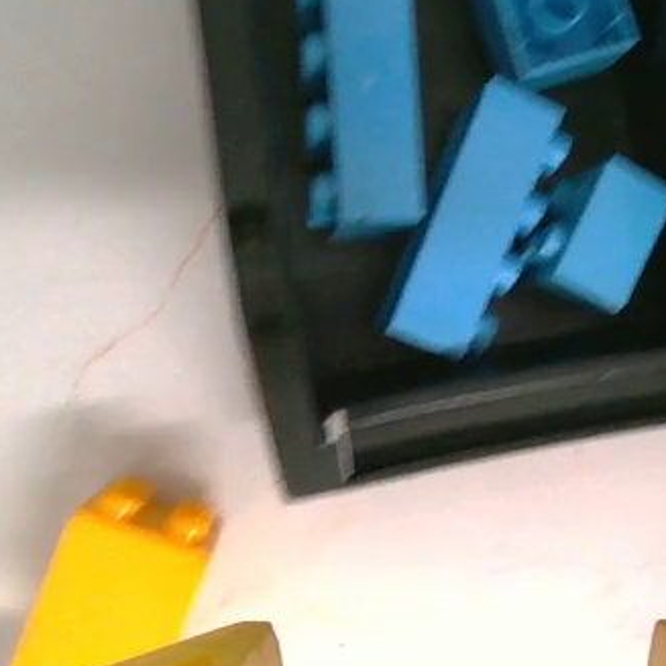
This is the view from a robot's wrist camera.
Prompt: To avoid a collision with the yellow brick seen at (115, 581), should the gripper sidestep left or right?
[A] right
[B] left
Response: A

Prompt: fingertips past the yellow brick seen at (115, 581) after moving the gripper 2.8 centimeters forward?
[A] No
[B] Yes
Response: A

